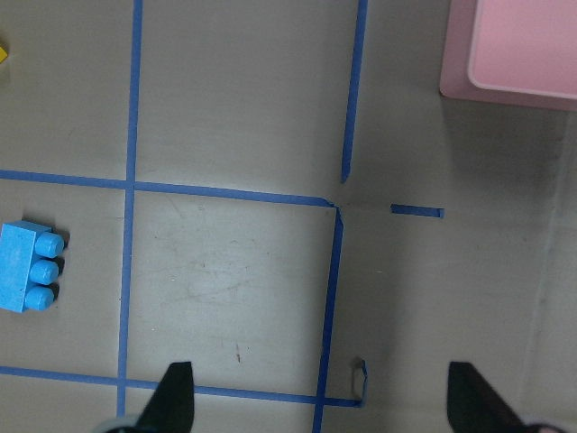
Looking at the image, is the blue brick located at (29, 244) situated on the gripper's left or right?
left
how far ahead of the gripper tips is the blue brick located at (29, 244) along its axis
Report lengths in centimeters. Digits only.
29.0
